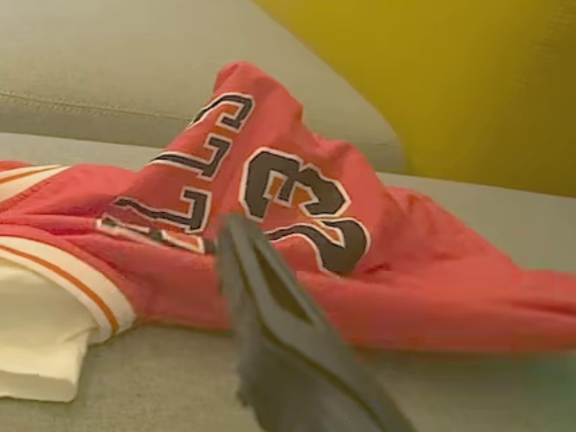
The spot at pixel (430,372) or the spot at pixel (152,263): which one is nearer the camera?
The spot at pixel (152,263).

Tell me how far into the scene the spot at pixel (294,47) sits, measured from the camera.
1005 millimetres.

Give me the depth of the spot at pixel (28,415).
245 millimetres.

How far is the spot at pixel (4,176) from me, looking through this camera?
330 millimetres.

